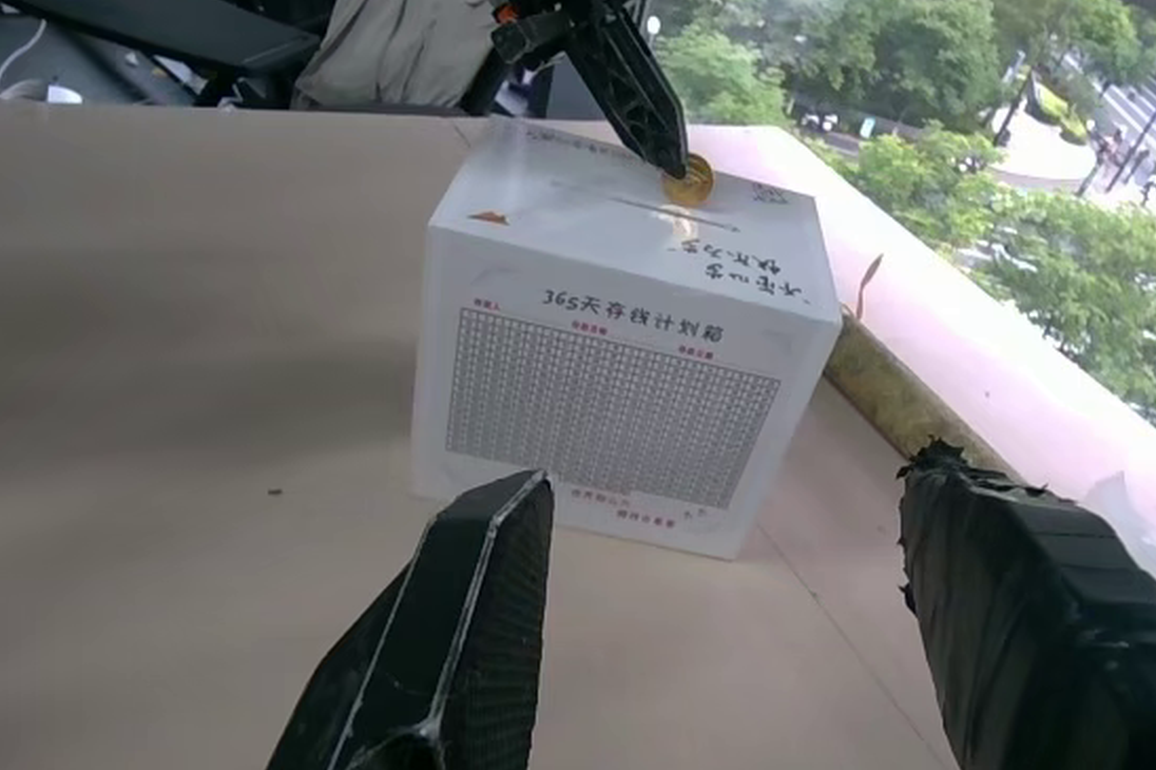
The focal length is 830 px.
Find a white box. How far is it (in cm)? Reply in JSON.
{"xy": [629, 342], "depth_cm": 38.2}
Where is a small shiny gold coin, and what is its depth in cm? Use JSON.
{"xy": [686, 193], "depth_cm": 43.7}
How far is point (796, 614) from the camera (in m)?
0.433
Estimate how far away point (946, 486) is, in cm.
9.0
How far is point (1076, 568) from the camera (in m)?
0.070
